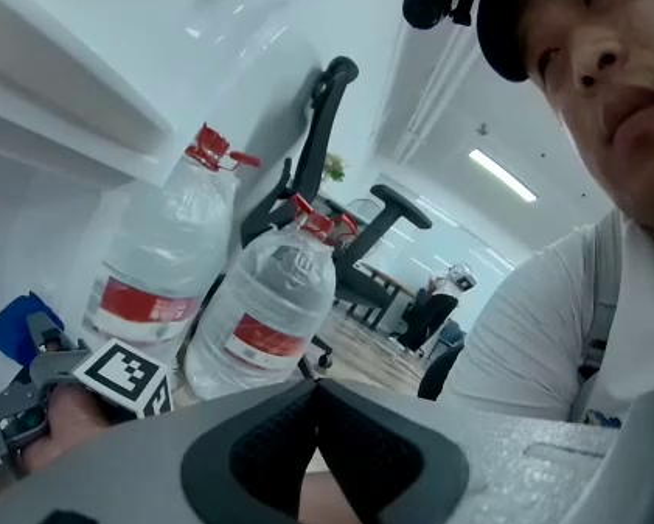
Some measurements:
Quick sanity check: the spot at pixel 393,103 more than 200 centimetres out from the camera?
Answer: yes
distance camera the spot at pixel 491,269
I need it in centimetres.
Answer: 395.0 centimetres
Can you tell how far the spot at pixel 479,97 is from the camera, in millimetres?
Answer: 2343 millimetres
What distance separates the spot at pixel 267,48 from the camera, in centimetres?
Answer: 53.2 centimetres
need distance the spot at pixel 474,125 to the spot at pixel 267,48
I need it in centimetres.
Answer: 352.1 centimetres
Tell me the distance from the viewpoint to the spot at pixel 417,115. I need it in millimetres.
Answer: 2692 millimetres
